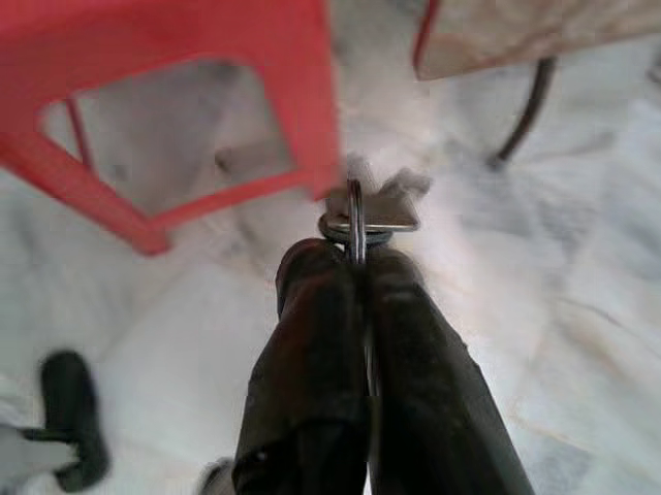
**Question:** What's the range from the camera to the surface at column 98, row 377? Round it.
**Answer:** About 0.61 m

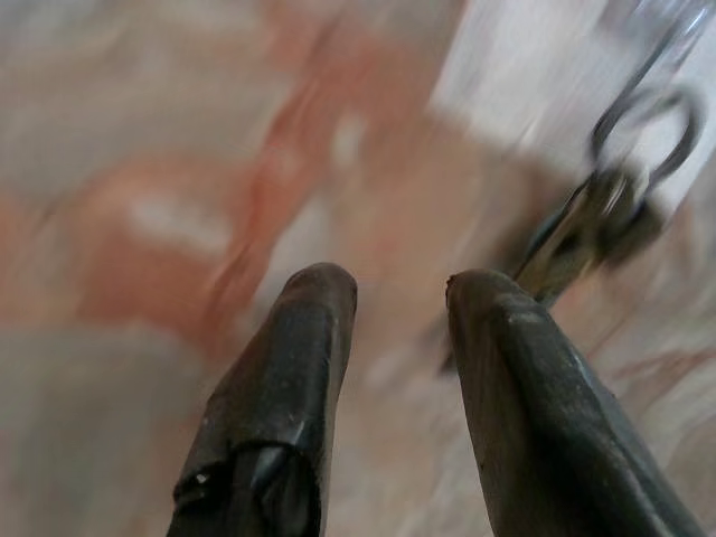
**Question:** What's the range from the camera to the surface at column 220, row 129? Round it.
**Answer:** About 0.11 m

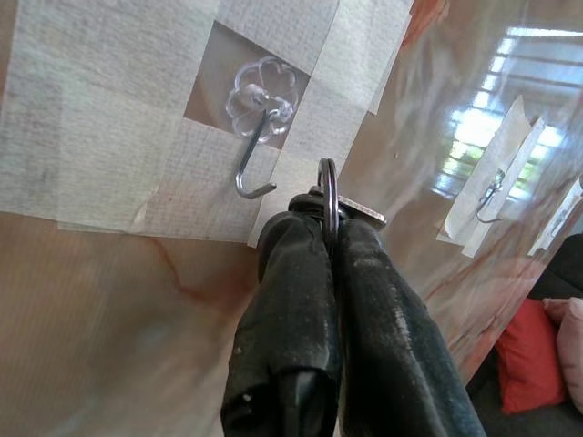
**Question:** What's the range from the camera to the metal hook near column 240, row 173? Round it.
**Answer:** About 0.11 m

